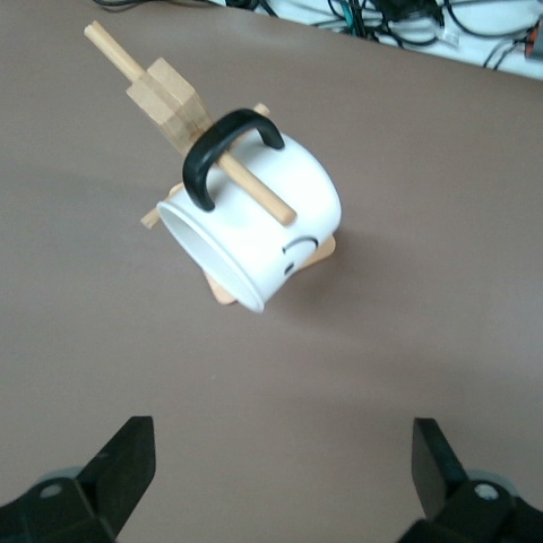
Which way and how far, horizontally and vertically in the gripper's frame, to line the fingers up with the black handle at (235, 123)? Go 2.8 cm left and 13.3 cm up.
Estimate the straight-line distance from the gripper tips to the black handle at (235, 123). 15.2 cm in a straight line.
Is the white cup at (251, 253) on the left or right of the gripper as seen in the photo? That's left.
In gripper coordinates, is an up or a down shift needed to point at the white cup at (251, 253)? Go up.
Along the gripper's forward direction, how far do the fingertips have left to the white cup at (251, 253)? 9.6 cm from the fingertips.
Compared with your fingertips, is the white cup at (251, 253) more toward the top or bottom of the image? The white cup at (251, 253) is nearer the top of the image than the fingertips.
